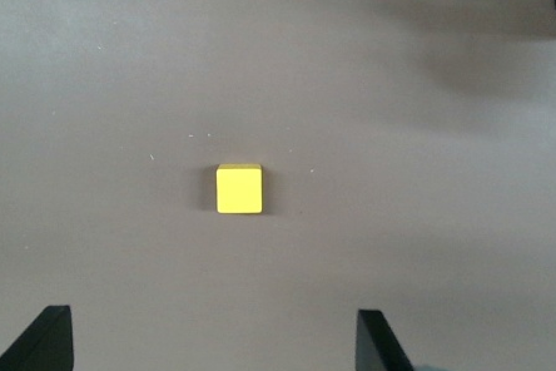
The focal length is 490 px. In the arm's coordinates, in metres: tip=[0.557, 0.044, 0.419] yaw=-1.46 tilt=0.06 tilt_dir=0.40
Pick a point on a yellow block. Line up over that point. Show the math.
Yellow block: pixel (238, 179)
Going straight down, the gripper lands at: (244, 179)
Offset right in the picture: about -0.006 m
Offset up in the picture: about 0.000 m
Picture right, in the arm's axes = (cos(yaw), sin(yaw)) = (cos(-1.46), sin(-1.46)) = (0.111, -0.994)
Picture up, in the arm's axes = (-sin(yaw), cos(yaw)) = (0.994, 0.111)
Move = offset right * picture right + offset up * picture up = -0.006 * (0.111, -0.994) + 0.000 * (0.994, 0.111) = (-0.001, 0.006) m
Target = tip + move = (0.557, 0.044) + (-0.001, 0.006) = (0.556, 0.050) m
Distance to move = sqrt((-0.001)^2 + 0.006^2) = 0.006 m
Already lined up (within 0.02 m)? 0.006 < 0.02, so yes
